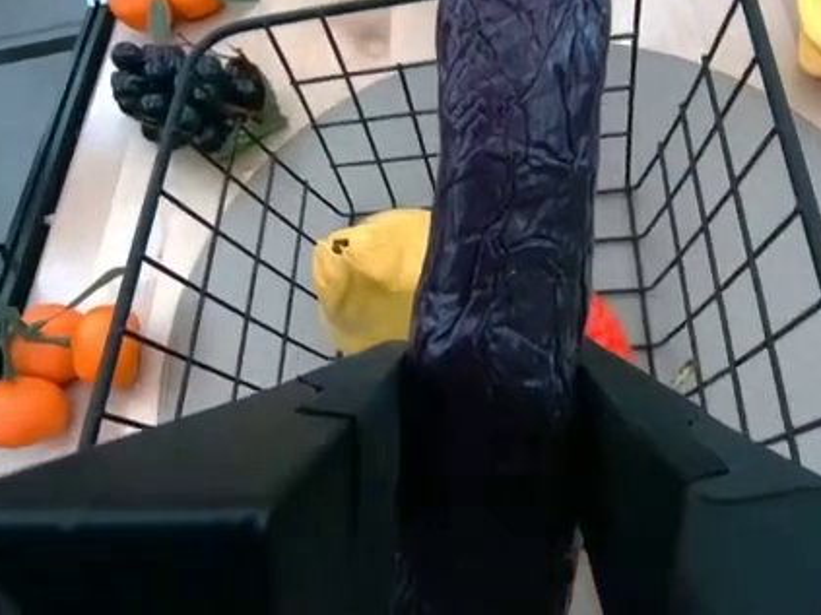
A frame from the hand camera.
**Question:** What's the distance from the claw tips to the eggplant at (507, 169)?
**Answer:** 0.039 meters

